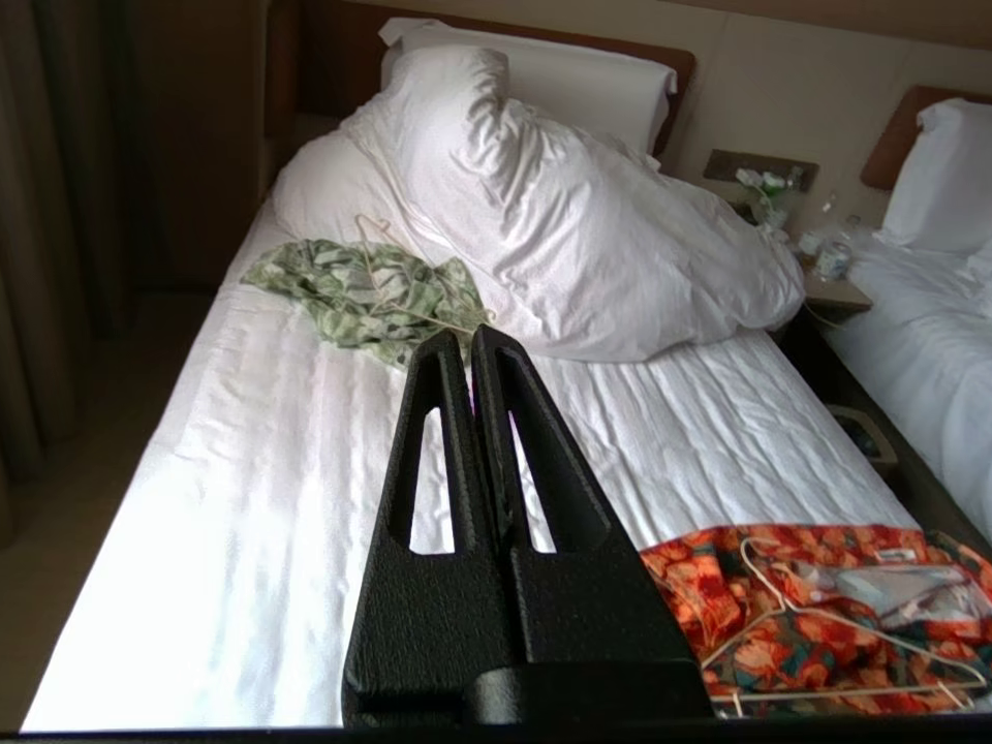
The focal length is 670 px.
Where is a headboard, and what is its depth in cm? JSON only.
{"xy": [899, 135], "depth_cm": 194.7}
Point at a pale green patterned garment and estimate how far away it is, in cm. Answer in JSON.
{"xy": [380, 301], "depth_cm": 123.9}
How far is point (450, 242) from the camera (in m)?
1.271
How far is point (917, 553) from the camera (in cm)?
91.2
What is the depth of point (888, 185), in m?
2.021
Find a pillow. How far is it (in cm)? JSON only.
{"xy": [982, 143], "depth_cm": 185.0}
